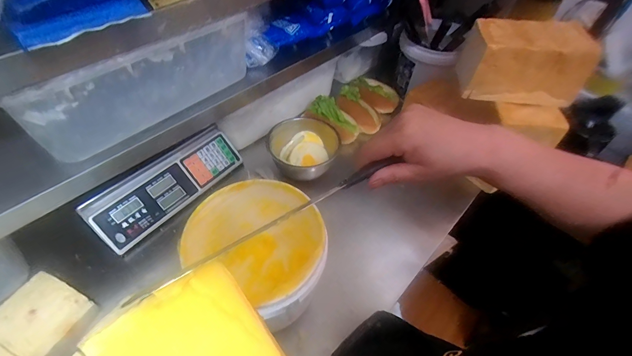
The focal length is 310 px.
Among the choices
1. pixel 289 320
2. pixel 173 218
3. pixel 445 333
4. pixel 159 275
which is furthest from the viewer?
pixel 445 333

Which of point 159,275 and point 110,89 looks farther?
point 159,275

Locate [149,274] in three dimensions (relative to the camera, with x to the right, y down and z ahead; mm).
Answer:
(-320, 185, 592)

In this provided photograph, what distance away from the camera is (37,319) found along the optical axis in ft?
1.647

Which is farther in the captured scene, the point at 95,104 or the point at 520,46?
the point at 520,46

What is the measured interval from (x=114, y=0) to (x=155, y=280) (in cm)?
45.8

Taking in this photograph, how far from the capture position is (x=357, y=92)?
88.1 cm

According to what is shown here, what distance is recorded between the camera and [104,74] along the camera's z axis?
45.0cm

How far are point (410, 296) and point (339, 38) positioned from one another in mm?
1166

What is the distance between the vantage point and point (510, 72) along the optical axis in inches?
22.43

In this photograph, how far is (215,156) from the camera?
73.2 centimetres

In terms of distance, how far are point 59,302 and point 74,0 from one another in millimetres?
472

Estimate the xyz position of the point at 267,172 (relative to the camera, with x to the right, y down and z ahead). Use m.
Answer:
(-0.110, -0.013, 0.703)

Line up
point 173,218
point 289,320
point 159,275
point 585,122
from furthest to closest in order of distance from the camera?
point 585,122
point 173,218
point 159,275
point 289,320

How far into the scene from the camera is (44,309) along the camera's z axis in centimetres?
51.0

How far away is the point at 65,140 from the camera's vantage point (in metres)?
0.467

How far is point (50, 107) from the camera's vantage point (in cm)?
42.5

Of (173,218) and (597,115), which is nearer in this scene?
(173,218)

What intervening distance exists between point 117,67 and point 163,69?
2.79 inches

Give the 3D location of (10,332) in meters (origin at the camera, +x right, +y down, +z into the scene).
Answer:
(-0.484, 0.245, 0.487)

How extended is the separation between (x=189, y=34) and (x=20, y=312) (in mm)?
535

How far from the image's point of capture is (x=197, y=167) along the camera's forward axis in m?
0.707

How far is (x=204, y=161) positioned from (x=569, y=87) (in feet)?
2.610
